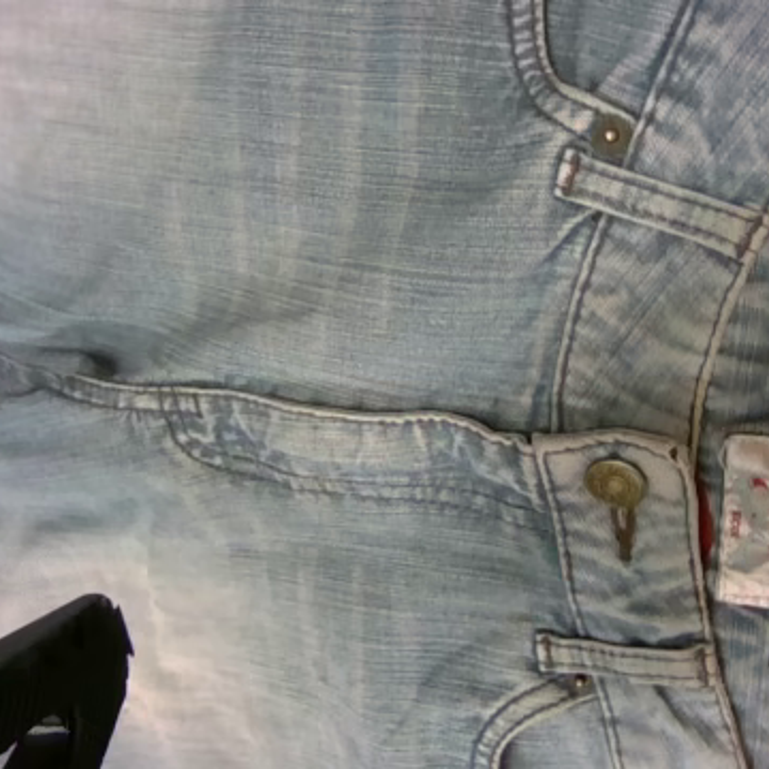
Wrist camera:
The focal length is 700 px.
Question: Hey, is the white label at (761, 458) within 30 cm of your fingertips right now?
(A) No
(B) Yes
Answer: B

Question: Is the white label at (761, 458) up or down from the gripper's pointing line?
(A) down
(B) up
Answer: A

